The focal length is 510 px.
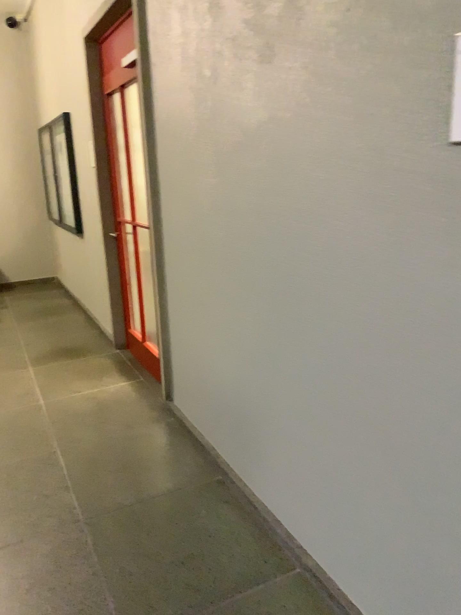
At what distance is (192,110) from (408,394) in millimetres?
1600

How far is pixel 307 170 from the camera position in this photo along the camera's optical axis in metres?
1.57

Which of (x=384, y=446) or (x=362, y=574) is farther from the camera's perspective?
(x=362, y=574)

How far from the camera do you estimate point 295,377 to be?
181 centimetres

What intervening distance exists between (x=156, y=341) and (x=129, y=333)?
0.73 m

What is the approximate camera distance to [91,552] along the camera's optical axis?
2014 mm

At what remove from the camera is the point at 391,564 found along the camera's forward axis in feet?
4.80

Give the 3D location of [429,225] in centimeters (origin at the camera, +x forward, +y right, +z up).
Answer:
(117, 46, 17)

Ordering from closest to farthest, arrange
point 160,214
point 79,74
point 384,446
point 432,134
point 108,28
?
point 432,134 < point 384,446 < point 160,214 < point 108,28 < point 79,74

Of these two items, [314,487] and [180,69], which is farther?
[180,69]

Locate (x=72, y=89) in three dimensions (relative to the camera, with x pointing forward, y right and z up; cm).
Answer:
(477, -147, 198)

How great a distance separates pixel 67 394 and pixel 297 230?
2.39 meters

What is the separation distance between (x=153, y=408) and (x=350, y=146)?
7.55 feet

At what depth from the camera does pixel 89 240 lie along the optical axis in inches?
188

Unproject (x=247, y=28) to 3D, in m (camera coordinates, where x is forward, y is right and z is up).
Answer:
(1.77, 0.06, 0.95)

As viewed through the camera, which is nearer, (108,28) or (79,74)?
(108,28)

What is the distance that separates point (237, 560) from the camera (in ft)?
6.42

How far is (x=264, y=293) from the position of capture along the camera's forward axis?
193 cm

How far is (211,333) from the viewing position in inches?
96.4

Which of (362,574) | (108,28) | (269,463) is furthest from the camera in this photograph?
(108,28)

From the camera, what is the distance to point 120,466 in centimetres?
259

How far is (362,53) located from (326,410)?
3.47 ft

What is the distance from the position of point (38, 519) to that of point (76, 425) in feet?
2.73
